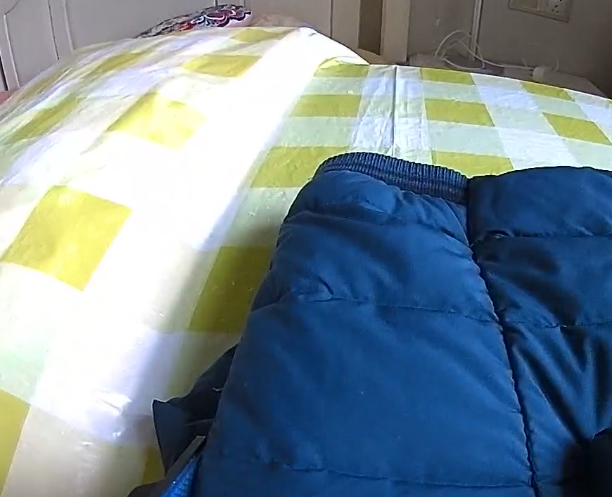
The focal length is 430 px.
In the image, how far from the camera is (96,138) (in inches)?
9.89

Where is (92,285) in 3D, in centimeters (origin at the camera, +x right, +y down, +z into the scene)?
(-10.0, 1.3, 18.4)

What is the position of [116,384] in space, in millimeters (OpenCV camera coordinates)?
(-80, 50, 159)

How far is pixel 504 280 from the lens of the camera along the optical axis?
0.423ft

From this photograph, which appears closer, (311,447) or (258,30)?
(311,447)

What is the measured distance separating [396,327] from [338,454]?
0.040 metres

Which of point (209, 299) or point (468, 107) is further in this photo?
point (468, 107)

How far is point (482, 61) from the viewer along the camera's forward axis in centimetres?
98.4

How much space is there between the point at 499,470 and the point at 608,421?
0.036 m

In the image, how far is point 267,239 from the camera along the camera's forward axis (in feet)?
0.744

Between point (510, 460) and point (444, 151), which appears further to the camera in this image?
point (444, 151)

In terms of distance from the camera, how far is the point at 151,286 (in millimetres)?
198

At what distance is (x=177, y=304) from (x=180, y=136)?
0.126 metres

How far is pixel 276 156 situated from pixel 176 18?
956 millimetres

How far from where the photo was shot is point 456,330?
11.7 centimetres

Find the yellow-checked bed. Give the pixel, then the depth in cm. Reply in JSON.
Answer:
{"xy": [52, 221], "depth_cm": 19.9}

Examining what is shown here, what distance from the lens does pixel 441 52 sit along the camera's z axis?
1048 millimetres

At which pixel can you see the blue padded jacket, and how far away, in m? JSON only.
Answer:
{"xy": [544, 347], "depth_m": 0.108}

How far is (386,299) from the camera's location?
0.127 m
